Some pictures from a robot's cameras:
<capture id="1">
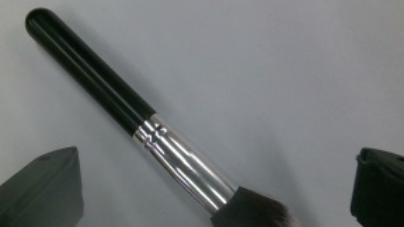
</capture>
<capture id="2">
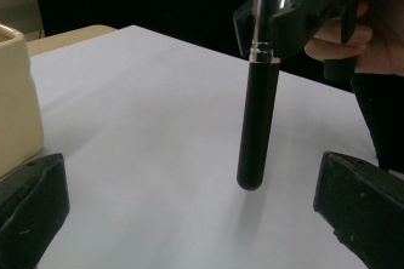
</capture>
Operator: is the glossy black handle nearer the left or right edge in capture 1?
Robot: left
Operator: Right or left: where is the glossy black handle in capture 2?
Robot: right
